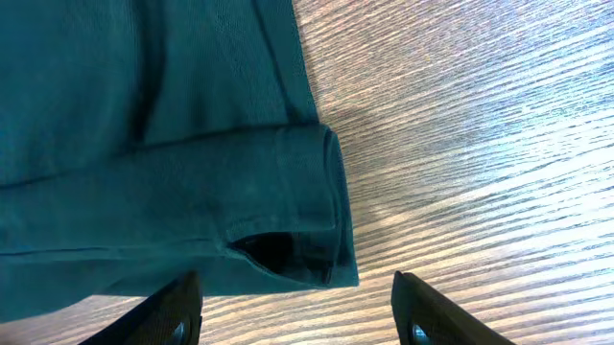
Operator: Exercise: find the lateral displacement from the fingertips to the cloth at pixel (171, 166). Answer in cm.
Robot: 6.3 to the left
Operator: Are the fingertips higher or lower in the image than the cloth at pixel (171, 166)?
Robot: lower
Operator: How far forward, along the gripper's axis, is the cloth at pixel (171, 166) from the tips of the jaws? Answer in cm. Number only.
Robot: 6.3
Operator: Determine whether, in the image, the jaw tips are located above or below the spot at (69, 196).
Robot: below
